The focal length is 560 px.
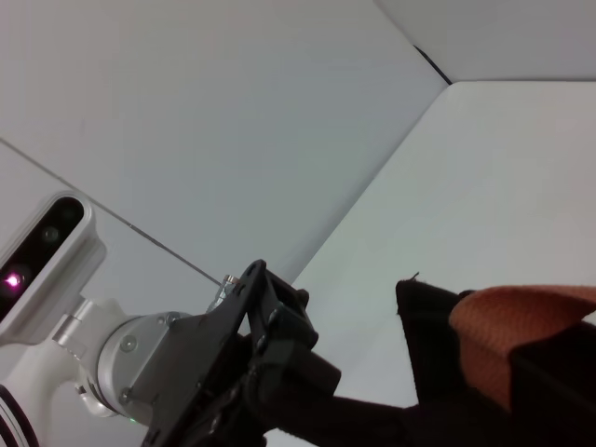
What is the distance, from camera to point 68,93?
0.623m

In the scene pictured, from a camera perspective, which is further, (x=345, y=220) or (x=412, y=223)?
(x=345, y=220)

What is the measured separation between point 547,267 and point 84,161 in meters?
0.496

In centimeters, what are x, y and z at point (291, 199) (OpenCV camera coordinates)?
(-1.8, -3.3, 74.9)

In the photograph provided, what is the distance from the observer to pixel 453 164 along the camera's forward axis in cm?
64.1

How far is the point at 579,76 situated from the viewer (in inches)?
22.18

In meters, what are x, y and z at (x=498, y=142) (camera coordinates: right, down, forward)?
(0.206, -0.087, 0.601)

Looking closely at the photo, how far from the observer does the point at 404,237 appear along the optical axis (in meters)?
0.624

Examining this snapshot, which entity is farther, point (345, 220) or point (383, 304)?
point (345, 220)

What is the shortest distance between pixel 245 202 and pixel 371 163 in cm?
18.3

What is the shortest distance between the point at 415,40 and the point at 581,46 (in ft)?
0.833

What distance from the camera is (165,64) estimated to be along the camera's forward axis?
65.0cm

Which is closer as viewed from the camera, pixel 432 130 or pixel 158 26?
pixel 158 26

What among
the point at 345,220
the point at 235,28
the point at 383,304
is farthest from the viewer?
the point at 345,220

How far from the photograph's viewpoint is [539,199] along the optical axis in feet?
1.656

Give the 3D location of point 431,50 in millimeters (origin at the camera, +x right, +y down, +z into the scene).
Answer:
(163, -224, 729)

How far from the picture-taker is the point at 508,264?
1.589 ft

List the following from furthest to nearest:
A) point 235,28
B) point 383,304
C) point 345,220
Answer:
1. point 345,220
2. point 235,28
3. point 383,304

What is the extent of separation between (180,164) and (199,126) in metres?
0.052

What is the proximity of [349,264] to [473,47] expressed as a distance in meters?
0.288

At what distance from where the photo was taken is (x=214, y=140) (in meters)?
0.693

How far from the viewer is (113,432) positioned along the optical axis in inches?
29.41

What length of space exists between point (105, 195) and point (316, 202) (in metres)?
0.267
